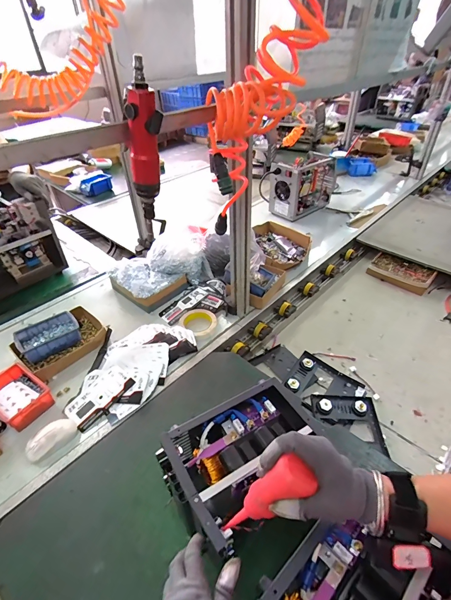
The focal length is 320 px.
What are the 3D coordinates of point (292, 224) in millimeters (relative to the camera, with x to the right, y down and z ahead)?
(294, -333, 1393)

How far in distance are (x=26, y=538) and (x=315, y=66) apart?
1.057m

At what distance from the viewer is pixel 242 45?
0.522m

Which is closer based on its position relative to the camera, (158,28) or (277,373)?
(277,373)

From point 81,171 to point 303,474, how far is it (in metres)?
1.988

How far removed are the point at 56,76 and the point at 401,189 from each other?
1783 mm

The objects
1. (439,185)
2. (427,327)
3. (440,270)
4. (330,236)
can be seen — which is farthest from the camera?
(439,185)

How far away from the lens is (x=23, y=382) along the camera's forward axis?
74.2 centimetres

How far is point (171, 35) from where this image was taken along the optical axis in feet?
3.307

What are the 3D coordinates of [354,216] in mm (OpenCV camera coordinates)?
(578, -377, 1421)

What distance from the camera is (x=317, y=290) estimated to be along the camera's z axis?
107.7 centimetres

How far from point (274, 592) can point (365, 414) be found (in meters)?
0.483

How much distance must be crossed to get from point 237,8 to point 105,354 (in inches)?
29.92

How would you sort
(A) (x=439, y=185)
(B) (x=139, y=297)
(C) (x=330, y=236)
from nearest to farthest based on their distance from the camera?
(B) (x=139, y=297)
(C) (x=330, y=236)
(A) (x=439, y=185)

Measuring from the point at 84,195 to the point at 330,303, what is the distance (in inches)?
53.87

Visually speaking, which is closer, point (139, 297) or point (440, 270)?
point (139, 297)

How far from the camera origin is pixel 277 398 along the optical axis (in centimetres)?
56.5

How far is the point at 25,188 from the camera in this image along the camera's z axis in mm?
956

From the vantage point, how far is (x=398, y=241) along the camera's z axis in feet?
4.108

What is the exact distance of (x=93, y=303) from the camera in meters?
1.014

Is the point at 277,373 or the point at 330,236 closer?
the point at 277,373

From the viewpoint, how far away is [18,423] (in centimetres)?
66.4

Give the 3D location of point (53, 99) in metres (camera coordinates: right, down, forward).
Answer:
(-0.389, -0.456, 0.717)
